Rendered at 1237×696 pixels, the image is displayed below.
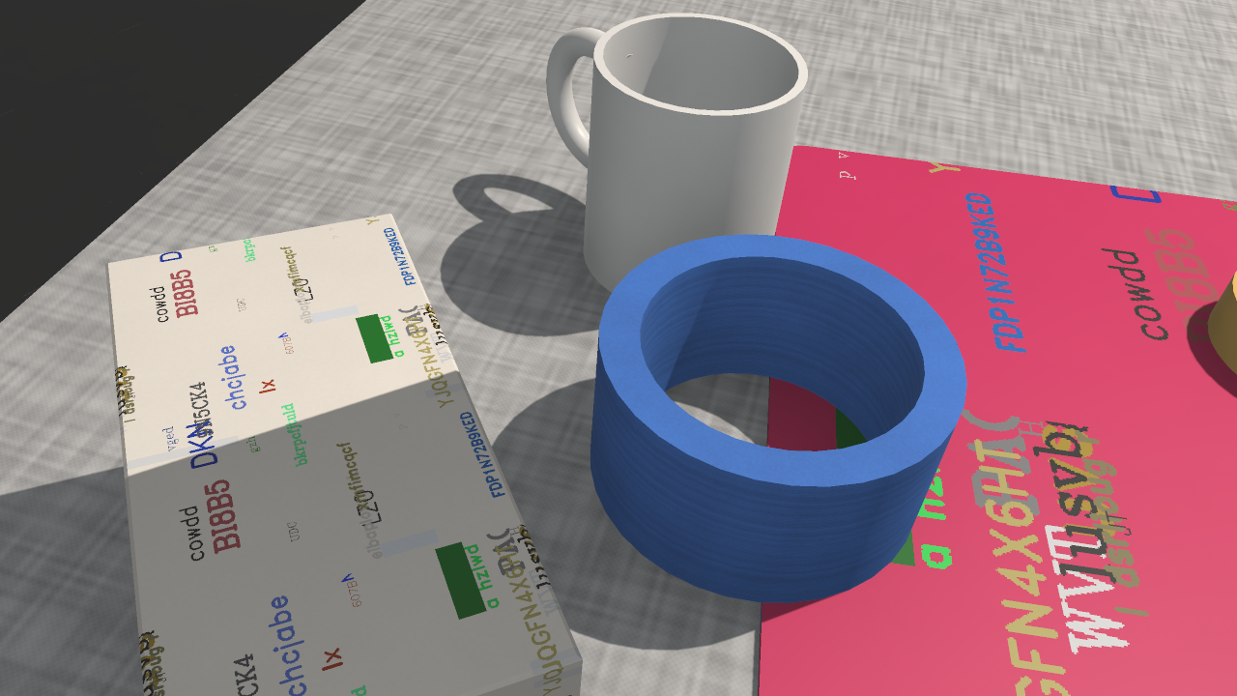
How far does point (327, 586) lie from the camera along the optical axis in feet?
0.596

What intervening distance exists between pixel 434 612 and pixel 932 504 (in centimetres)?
17.1

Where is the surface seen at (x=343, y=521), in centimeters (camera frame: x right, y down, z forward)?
(-5.2, 3.3, 19.2)

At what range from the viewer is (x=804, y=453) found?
0.799ft

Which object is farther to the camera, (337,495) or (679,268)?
(679,268)

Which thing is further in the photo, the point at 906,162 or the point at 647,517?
the point at 906,162

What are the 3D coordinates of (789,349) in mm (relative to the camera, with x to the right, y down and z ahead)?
(54, 0, 322)

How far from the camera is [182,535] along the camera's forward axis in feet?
0.615

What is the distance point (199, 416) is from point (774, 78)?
225mm

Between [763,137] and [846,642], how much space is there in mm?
151

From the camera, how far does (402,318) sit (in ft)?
0.771

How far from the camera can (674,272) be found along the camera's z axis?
0.956ft

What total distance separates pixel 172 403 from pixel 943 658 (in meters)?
0.194

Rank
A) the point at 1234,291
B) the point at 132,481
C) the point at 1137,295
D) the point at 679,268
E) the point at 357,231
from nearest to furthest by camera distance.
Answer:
the point at 132,481, the point at 357,231, the point at 679,268, the point at 1234,291, the point at 1137,295

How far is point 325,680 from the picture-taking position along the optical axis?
168 millimetres

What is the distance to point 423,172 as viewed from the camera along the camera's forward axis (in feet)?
1.344

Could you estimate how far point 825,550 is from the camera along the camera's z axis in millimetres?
255
